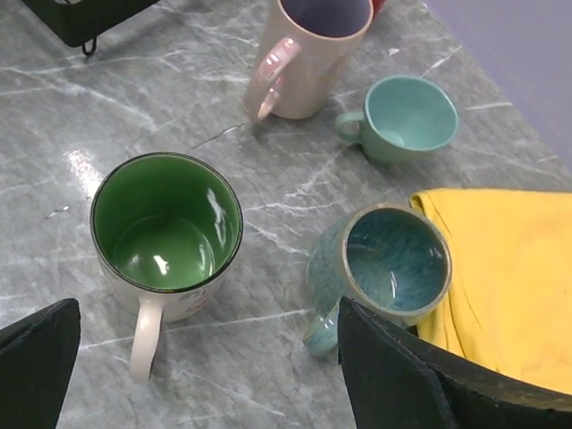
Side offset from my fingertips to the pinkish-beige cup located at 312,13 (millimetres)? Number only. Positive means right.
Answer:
87
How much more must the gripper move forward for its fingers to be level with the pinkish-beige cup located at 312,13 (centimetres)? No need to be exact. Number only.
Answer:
36
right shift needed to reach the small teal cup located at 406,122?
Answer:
Yes.
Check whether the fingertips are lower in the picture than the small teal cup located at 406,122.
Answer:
Yes.
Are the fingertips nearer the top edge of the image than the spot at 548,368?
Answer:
Yes.
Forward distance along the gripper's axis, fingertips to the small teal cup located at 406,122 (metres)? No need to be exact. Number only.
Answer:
0.32
